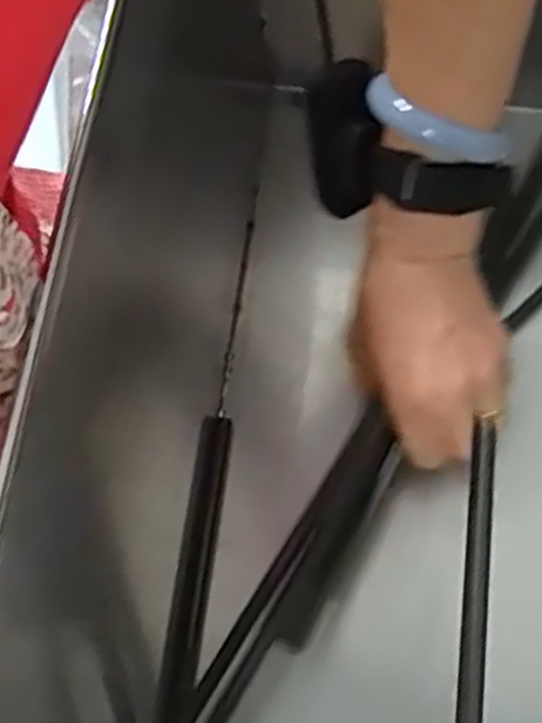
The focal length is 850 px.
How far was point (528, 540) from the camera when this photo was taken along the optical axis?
1.668ft

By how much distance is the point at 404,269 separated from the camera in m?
0.411

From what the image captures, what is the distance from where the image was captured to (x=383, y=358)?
1.372ft

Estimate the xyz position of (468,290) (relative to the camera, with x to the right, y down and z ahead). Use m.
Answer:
(0.100, -0.035, 0.418)

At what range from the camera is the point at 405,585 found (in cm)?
51.6

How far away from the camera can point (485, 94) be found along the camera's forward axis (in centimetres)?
35.6

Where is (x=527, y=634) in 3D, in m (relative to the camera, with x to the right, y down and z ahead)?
(0.159, 0.170, 0.501)

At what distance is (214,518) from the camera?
474 mm

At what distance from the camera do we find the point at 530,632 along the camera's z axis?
50.0 cm

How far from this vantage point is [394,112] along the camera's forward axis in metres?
0.376

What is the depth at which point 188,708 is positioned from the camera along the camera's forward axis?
0.431m
